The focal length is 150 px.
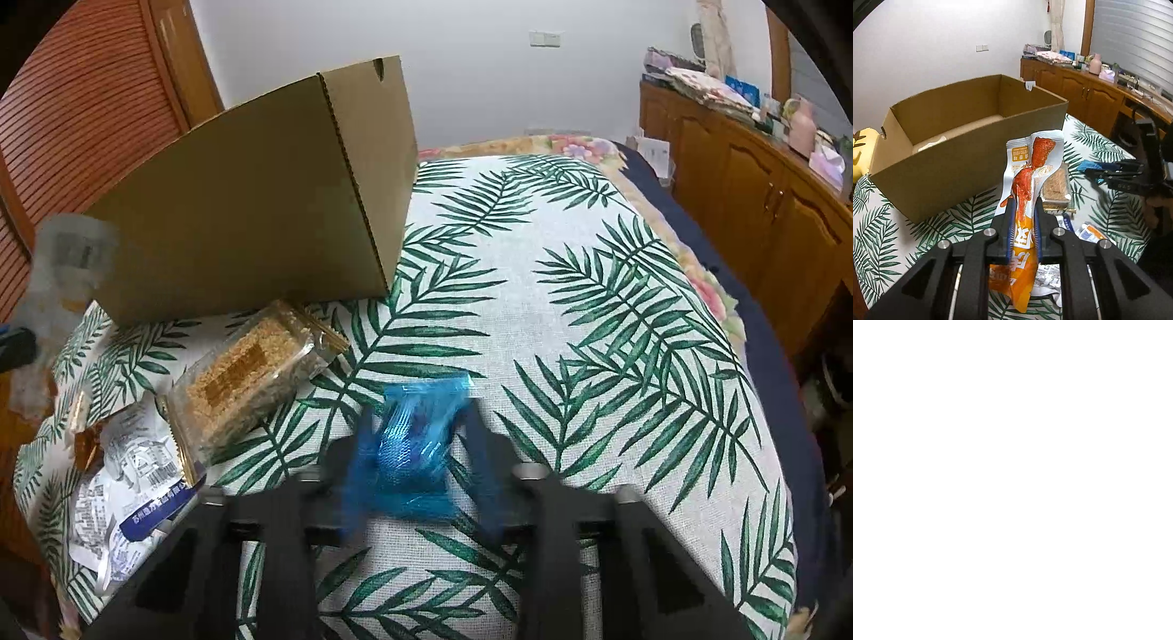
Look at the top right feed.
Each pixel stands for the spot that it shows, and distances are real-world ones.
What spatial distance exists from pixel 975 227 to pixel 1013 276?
135 millimetres

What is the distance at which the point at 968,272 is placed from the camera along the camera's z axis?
50mm

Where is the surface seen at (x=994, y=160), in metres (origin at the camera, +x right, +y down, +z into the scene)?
(-0.027, 0.000, 0.214)

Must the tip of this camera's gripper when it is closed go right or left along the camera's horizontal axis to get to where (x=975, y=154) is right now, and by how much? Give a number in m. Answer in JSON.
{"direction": "left", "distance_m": 0.058}

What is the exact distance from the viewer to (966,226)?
201 millimetres

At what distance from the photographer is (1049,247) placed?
0.224 ft

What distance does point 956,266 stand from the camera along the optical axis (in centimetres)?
6.4

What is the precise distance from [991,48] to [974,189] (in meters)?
2.050

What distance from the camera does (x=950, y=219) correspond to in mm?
207

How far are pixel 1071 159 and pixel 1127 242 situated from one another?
205mm

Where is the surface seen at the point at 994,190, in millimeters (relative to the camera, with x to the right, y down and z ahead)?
(-31, 51, 250)

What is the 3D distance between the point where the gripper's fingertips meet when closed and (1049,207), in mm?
98

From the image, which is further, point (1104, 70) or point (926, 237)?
point (1104, 70)

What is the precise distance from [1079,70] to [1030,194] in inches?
70.40

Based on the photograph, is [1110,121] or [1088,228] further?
[1110,121]

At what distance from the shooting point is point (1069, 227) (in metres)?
0.195

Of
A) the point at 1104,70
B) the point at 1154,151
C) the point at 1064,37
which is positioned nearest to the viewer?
the point at 1154,151

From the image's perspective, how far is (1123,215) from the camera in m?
0.202

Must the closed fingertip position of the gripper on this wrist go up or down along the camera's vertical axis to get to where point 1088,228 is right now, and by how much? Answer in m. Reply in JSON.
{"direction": "down", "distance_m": 0.067}

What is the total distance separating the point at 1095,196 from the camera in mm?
237

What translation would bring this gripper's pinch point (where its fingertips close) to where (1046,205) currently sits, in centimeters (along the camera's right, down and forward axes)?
(3.8, 2.9, 8.5)

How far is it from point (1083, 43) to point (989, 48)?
3.962 ft

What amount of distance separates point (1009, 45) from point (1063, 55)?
29.87 inches

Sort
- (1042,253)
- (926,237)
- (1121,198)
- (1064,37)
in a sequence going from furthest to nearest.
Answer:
(1064,37), (1121,198), (926,237), (1042,253)

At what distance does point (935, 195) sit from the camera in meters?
0.186

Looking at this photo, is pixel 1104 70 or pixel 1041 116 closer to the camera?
pixel 1041 116

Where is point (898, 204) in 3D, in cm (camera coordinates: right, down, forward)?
(-15.4, 5.7, 15.3)
